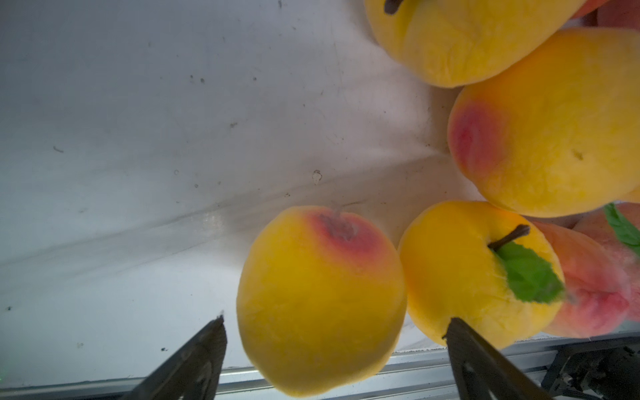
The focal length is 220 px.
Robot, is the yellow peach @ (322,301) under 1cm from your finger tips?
no
